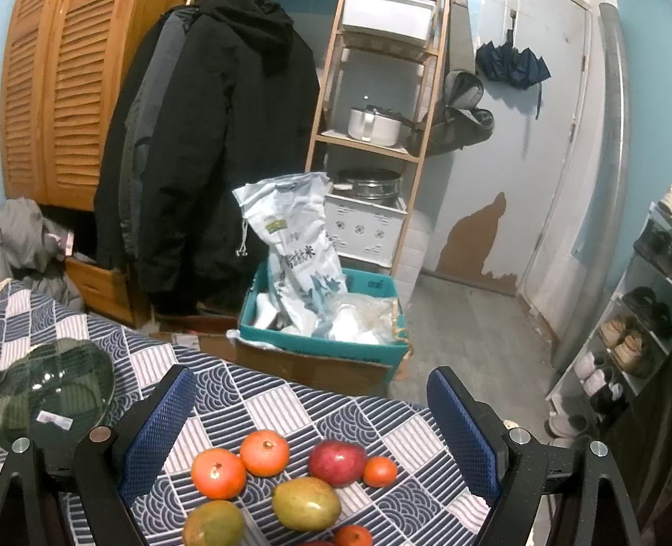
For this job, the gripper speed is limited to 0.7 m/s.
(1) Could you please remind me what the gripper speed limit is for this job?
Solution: The gripper speed limit is 0.7 m/s.
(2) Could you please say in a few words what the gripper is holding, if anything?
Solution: Nothing, the grippers are empty
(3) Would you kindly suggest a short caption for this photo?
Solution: Assorted fruit on a patterned cloth
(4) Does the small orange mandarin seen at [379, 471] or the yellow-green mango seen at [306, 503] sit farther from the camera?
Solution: The small orange mandarin, by depth.
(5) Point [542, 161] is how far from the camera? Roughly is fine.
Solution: Estimated at 1.37 metres.
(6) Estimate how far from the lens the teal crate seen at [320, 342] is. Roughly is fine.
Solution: Approximately 0.60 metres.
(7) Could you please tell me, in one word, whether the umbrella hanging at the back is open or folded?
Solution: Folded
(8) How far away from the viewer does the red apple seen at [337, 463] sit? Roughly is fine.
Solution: Approximately 0.32 metres.
